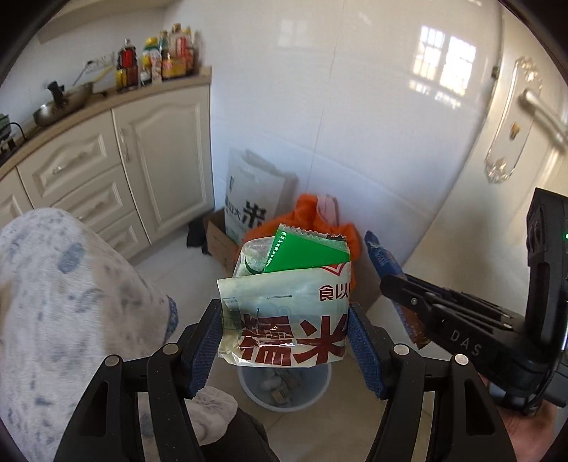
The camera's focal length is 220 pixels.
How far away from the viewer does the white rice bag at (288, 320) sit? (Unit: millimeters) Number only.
114

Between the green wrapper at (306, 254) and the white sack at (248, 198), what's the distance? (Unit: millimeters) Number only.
648

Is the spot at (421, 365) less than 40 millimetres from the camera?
No

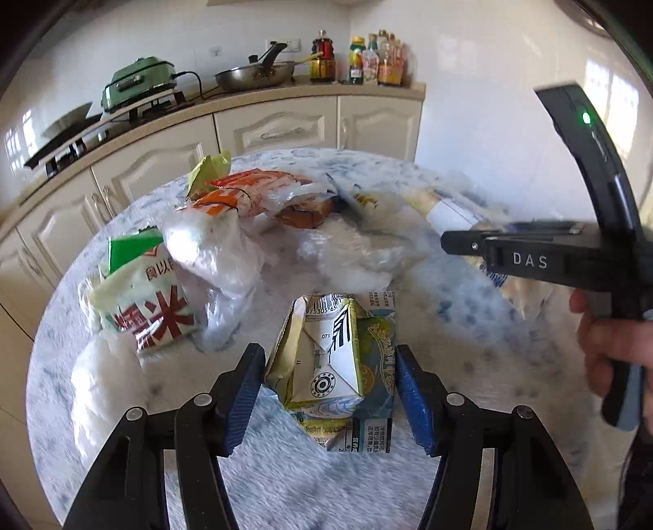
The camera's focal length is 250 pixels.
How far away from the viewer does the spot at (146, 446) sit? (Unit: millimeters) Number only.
49

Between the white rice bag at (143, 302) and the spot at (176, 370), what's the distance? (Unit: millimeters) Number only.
51

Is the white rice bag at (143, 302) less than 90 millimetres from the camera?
No

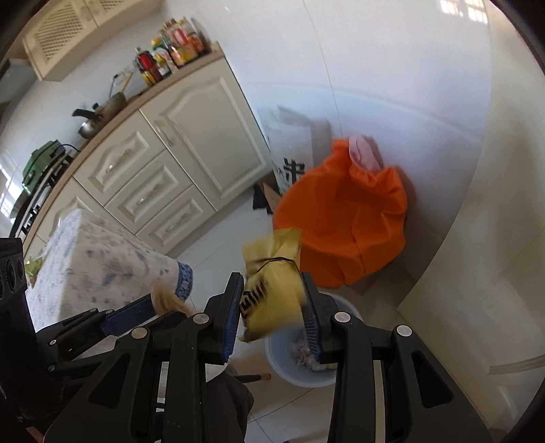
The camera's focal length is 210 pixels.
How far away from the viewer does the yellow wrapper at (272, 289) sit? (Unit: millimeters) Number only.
95

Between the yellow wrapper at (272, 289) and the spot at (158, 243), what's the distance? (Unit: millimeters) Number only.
1085

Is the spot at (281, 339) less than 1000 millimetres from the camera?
Yes

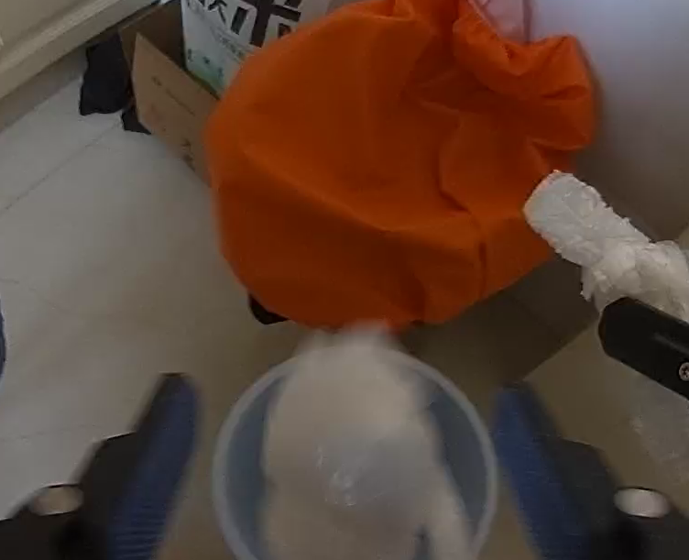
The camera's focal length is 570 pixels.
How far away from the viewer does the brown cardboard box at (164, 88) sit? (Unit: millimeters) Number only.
767

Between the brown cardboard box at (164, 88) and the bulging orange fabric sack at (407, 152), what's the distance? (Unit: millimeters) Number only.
434

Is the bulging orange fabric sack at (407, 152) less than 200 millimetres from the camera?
No

